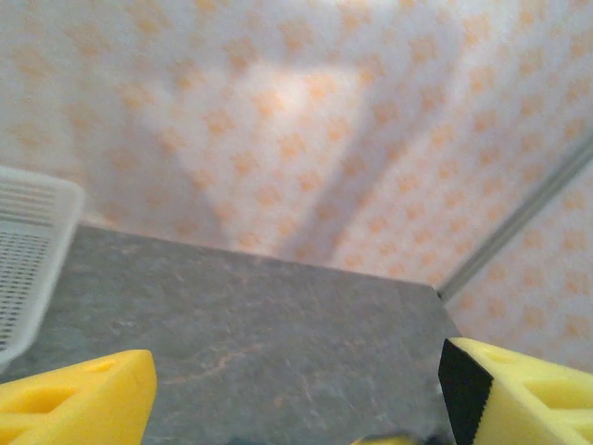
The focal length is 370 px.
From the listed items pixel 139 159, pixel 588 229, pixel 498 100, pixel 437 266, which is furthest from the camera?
pixel 437 266

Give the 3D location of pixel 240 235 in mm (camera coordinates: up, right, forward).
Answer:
(-28, -116, 818)

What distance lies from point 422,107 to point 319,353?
516mm

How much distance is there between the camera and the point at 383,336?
823 mm

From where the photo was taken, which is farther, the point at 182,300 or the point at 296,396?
the point at 182,300

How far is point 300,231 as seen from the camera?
2.766 ft

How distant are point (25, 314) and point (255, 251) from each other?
1.481 feet

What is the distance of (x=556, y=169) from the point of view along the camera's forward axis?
85.0 centimetres

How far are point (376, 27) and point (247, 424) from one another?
657 millimetres

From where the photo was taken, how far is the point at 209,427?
0.527 meters

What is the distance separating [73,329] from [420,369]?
2.220ft

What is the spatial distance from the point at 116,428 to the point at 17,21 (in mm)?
635

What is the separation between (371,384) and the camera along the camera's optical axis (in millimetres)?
706

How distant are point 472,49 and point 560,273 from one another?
1.779 feet

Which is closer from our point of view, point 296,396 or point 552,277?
point 296,396

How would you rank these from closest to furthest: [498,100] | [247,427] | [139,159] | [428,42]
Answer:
[247,427], [428,42], [139,159], [498,100]

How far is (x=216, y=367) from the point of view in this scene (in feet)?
1.973

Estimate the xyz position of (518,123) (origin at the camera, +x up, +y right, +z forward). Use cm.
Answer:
(20.8, 47.2, 75.3)

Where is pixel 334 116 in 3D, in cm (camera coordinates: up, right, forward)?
(19.8, 7.8, 67.5)

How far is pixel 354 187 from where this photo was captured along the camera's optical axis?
791 millimetres

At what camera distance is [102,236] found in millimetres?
708

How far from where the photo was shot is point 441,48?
24.63 inches

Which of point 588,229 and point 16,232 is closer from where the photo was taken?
point 16,232
